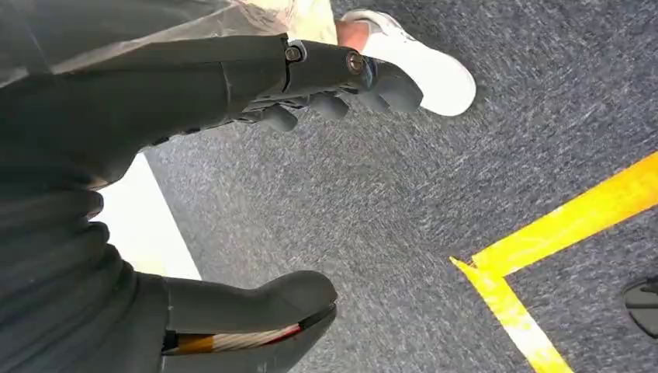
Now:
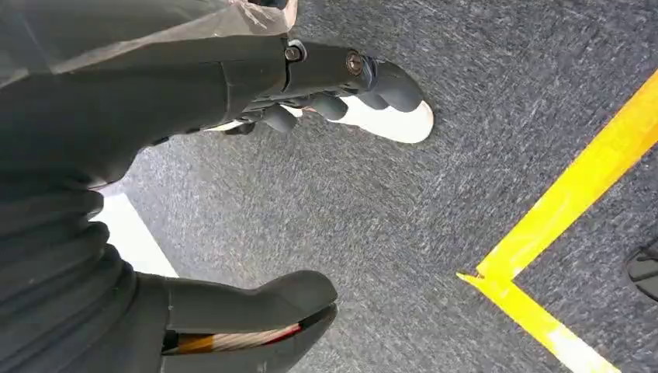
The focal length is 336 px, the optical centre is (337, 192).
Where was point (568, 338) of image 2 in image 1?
[540, 341]
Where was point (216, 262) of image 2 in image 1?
[202, 186]
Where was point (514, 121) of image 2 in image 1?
[562, 120]
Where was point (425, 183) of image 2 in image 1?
[444, 160]
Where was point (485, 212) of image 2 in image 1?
[498, 205]
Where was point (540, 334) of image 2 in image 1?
[514, 331]
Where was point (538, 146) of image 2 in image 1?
[578, 152]
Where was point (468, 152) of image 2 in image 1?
[500, 140]
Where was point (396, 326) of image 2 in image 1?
[374, 291]
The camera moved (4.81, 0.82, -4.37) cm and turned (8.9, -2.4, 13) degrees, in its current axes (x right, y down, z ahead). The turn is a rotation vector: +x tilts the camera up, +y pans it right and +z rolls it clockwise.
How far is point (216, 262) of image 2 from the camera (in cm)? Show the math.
In image 1: (202, 186)
Lens distortion: small
Without the rotation = (202, 186) rotated by (-8.9, 2.4, -13) degrees = (224, 267)
Disparity in x = 224 - 216 = 8 px, too small to triangulate
Depth: about 132.3 cm
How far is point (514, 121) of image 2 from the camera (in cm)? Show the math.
In image 1: (562, 120)
Lens distortion: small
Without the rotation = (562, 120) rotated by (-8.9, 2.4, -13) degrees = (559, 122)
Disparity in x = 559 - 514 = 45 px
Pixels from centre = 559 - 337 = 222 px
Depth = (focal length * move right - pixels from centre * move ahead) / disparity = (336 * 4.81 - 222 * (-4.37)) / 45 = (1616.16 - (-970.14)) / 45 = 2586.3 / 45 = 57.5 cm
